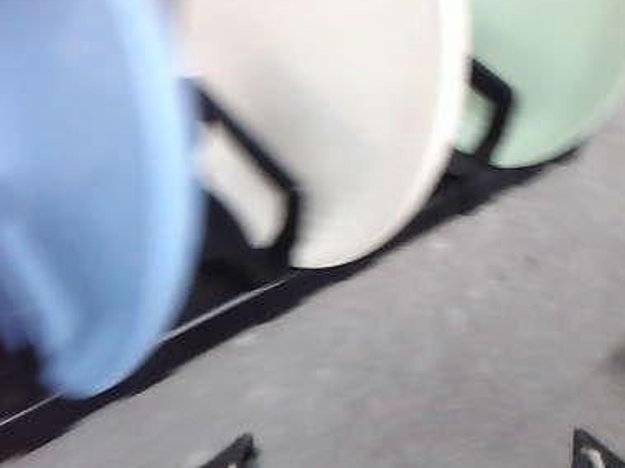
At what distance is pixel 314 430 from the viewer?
1.175ft

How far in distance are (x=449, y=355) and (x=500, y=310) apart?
4.5 centimetres

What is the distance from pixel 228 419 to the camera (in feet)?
1.19

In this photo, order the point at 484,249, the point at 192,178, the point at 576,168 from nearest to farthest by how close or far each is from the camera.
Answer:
1. the point at 192,178
2. the point at 484,249
3. the point at 576,168

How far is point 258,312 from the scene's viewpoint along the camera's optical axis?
0.40m

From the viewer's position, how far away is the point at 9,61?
0.39m

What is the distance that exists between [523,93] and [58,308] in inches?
11.44

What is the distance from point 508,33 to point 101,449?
335 millimetres

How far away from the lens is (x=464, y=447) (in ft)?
1.15

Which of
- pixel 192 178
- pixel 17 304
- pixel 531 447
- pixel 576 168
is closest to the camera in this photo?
pixel 192 178

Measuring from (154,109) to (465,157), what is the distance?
25.0cm

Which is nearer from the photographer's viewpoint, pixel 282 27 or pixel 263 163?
pixel 263 163

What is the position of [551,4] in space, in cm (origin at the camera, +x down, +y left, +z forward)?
(-13.9, -14.4, 44.7)

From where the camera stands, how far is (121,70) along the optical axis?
30.9 centimetres

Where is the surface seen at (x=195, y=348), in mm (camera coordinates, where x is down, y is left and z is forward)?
(58, 58, 384)

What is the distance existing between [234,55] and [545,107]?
185 millimetres

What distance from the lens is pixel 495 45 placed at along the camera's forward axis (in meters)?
0.48

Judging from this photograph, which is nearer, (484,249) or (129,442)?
(129,442)

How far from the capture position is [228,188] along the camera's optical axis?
0.44m

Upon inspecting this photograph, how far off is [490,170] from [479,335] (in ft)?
0.37

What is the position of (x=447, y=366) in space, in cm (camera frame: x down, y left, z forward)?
(6.9, -7.0, 38.3)

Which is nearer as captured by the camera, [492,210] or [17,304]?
[17,304]

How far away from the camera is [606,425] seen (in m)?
0.36
